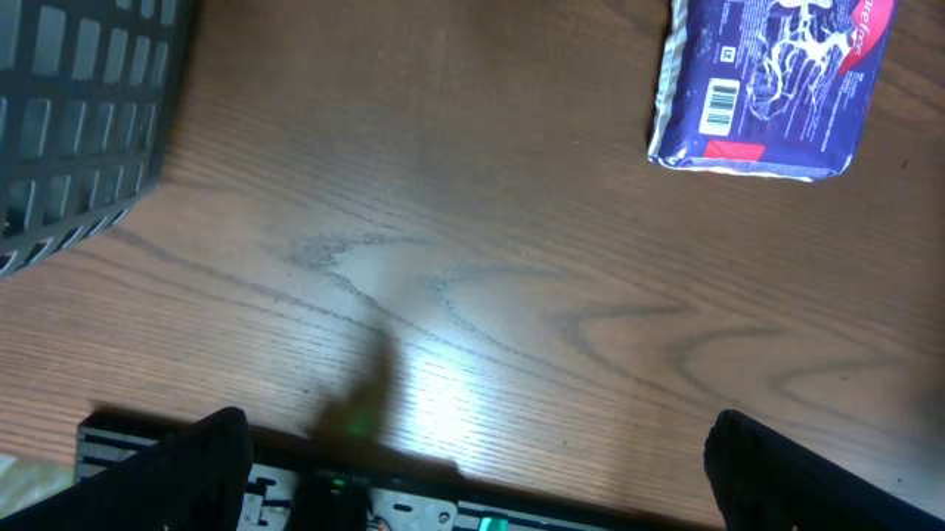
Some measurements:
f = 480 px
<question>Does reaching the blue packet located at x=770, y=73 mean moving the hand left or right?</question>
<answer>Right</answer>
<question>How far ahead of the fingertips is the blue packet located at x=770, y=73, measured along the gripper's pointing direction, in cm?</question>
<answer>Around 25.3 cm</answer>
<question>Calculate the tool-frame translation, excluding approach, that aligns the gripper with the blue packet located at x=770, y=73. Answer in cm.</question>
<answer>18.6 cm right, 5.0 cm up</answer>
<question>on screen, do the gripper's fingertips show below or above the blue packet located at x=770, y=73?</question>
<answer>Below</answer>
